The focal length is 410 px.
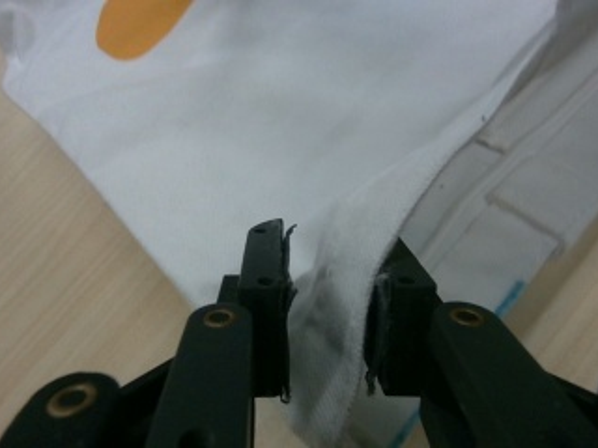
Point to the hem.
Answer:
(339, 308)

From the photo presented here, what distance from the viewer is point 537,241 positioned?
132mm

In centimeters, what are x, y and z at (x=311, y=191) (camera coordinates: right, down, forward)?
(0.5, -1.4, 17.1)

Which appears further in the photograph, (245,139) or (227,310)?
(245,139)

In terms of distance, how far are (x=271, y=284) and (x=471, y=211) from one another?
0.325 feet

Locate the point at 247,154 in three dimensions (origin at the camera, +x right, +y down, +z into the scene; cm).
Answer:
(-2.4, -3.2, 18.6)

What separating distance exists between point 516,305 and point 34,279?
8.75 inches

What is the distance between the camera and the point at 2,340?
19.4 cm

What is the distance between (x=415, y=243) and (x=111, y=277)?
14.2cm

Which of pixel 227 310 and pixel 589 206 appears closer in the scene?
pixel 227 310

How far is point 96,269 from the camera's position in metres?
0.198

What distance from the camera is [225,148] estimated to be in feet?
0.622

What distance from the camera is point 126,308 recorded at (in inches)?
7.15

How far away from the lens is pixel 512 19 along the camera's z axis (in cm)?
17.4

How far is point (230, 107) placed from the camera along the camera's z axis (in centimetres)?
19.8

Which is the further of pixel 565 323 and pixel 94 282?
pixel 94 282

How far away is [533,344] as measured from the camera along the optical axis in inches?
5.11
